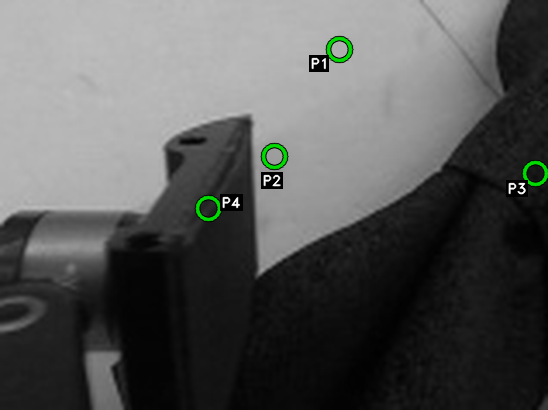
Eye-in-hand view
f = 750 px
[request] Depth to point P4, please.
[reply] 0.078 meters
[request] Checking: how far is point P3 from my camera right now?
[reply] 0.086 meters
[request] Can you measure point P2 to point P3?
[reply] 0.051 meters
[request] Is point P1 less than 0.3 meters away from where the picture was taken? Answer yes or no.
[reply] yes
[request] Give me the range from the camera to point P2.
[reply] 0.126 meters
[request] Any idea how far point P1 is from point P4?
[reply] 0.064 meters
